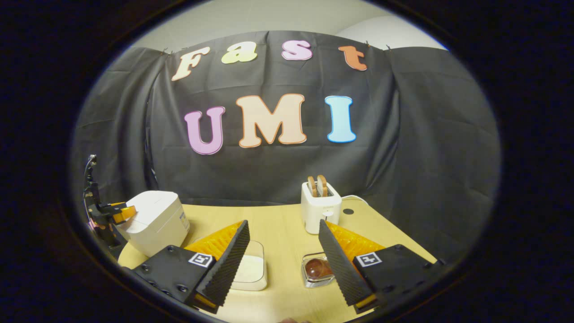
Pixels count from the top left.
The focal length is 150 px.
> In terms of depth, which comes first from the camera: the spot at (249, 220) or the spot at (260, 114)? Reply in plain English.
The spot at (249, 220) is closest.
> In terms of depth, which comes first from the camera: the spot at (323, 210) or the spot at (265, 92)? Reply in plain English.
The spot at (323, 210) is closest.
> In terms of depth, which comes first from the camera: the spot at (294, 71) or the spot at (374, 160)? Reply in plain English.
The spot at (294, 71) is closest.
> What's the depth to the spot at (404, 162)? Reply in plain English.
Looks like 0.71 meters.
